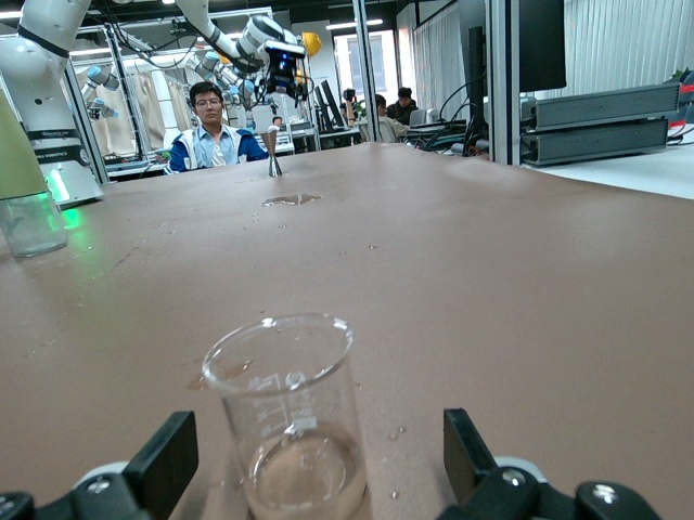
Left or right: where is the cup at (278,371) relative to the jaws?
Left.

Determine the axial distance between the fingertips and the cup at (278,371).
2 inches.

